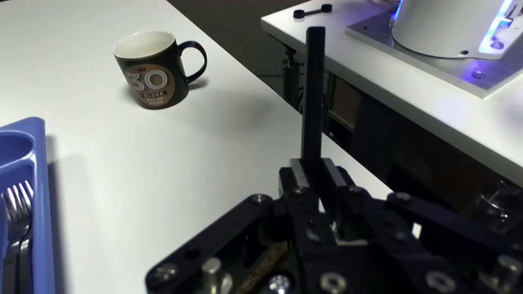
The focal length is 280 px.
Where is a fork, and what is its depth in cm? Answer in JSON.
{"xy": [17, 279], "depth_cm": 25.8}
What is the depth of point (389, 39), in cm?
46.5
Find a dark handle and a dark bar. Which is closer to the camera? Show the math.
Dark handle: pixel (188, 44), depth ~ 41.5 cm
Dark bar: pixel (311, 125), depth ~ 16.5 cm
Comparison: 16.5 < 41.5
Closer to the camera: dark bar
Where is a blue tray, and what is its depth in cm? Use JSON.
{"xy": [22, 135], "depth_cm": 35.2}
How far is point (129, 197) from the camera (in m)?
0.326
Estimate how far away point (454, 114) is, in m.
0.349
